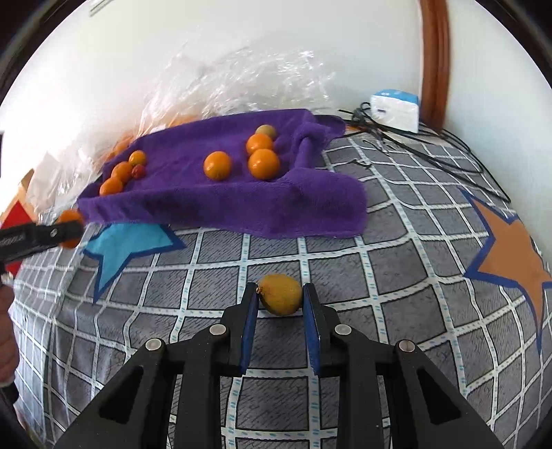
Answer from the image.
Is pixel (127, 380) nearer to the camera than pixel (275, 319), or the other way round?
pixel (127, 380)
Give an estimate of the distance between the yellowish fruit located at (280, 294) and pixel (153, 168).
~29.1 centimeters
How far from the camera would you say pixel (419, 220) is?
~15.1 centimeters
